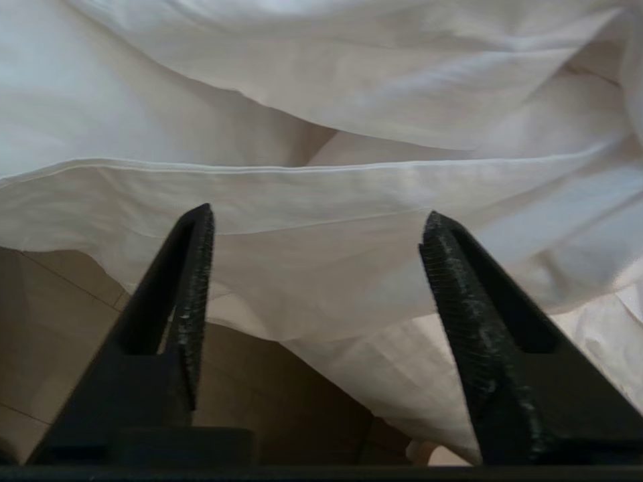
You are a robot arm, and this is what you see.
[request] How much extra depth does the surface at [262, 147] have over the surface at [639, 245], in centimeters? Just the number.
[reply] 11.5
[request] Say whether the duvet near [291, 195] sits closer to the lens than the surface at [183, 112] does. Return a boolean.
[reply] true
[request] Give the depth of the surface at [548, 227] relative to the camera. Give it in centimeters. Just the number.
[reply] 13.6
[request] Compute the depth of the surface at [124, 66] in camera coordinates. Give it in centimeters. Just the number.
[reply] 20.3
